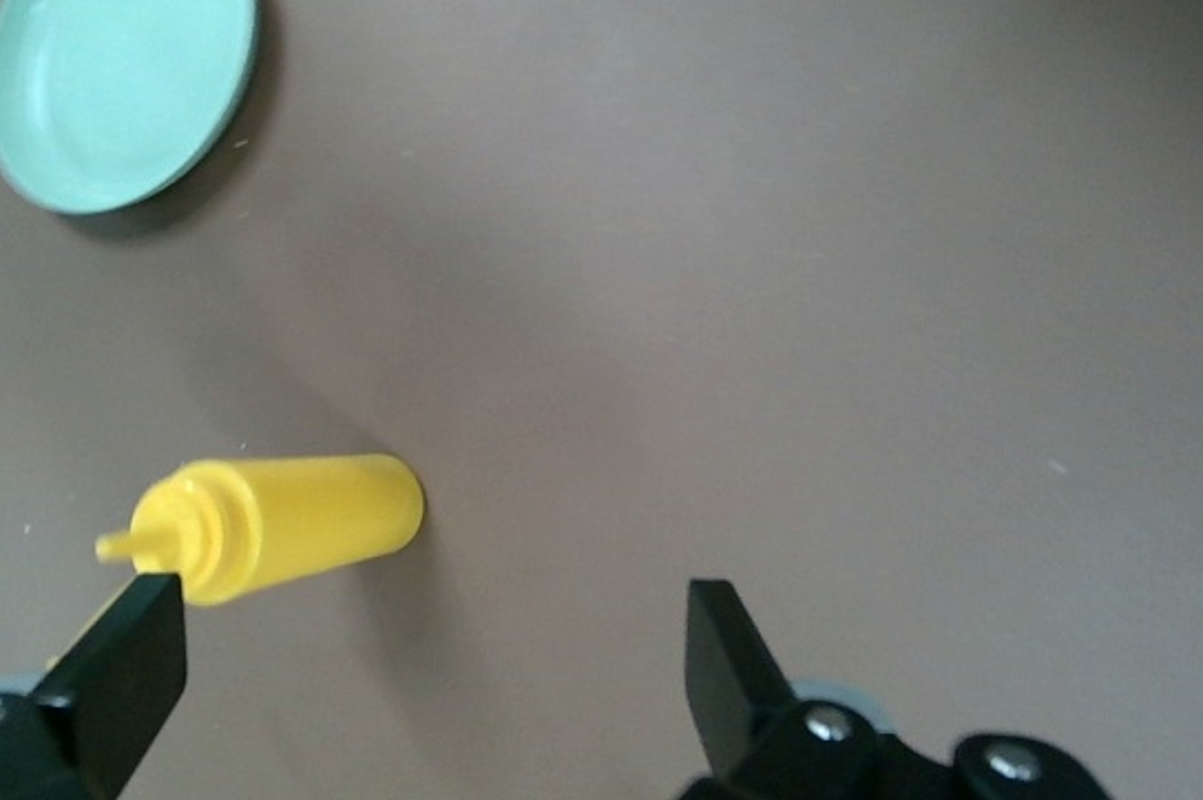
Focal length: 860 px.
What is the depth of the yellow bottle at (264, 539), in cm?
32.2
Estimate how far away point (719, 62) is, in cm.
39.3
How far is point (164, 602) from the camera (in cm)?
14.1
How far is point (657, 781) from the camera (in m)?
0.35
